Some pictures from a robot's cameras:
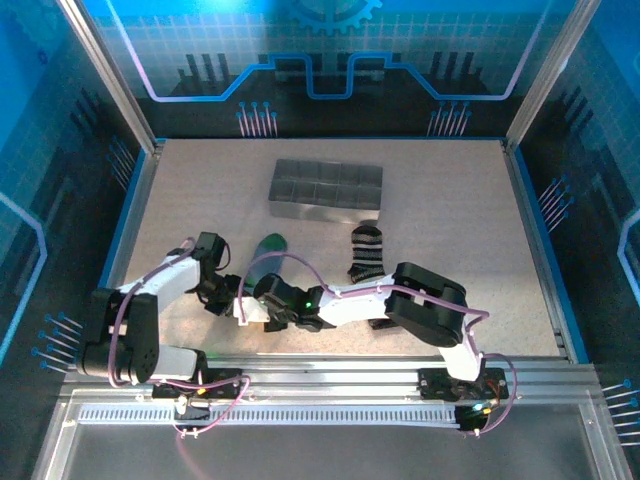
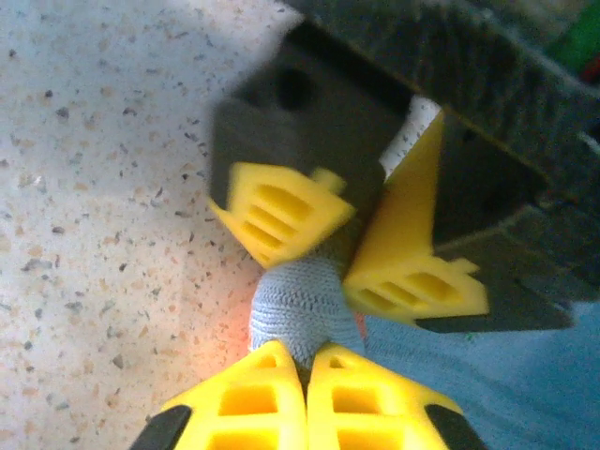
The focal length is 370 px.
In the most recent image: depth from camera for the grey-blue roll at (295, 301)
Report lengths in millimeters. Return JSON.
{"answer_mm": 88}
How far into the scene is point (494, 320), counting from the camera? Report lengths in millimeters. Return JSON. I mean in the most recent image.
{"answer_mm": 65}
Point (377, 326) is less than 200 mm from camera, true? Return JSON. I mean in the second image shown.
{"answer": true}
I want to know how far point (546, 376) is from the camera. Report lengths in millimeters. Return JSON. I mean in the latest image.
{"answer_mm": 141}
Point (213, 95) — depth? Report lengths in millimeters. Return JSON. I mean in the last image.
{"answer_mm": 125}
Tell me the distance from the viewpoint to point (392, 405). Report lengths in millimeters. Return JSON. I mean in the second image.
{"answer_mm": 66}
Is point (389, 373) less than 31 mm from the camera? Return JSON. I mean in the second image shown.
{"answer": false}
